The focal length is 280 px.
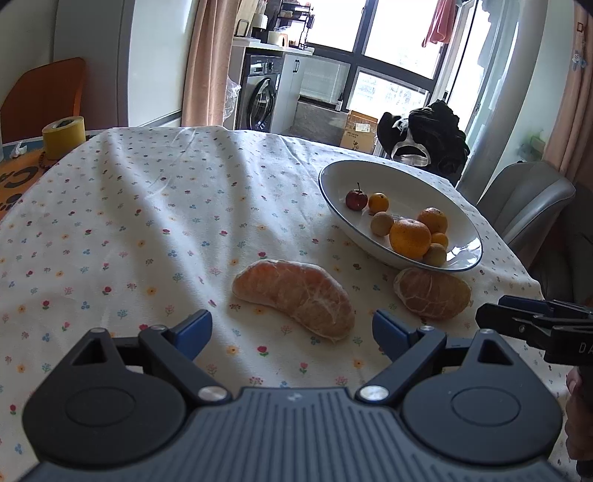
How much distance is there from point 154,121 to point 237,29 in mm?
898

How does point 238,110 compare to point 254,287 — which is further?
point 238,110

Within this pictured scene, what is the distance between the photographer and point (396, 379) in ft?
0.210

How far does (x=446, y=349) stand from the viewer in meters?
0.081

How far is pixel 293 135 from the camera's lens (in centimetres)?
272.8

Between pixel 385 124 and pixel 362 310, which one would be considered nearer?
pixel 362 310

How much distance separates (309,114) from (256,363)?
2855mm

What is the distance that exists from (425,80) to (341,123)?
995mm

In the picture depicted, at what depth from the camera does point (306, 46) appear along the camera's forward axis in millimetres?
2244

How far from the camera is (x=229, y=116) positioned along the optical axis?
1.440 meters

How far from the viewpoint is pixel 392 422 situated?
4.7cm

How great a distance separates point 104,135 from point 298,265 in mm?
412

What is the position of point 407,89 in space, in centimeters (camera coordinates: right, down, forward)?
(114.3, -158.0, 225.3)

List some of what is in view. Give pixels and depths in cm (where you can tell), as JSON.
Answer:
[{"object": "grey chair", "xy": [527, 200], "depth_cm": 81.6}, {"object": "white bowl", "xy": [459, 256], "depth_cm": 26.9}, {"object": "yellow tape roll", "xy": [63, 136]}]

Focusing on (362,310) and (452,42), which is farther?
(452,42)

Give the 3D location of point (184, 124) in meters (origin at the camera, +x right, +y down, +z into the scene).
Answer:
(-0.479, -0.539, 1.056)

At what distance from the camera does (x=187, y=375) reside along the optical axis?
0.064 m

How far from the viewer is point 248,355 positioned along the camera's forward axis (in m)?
0.166
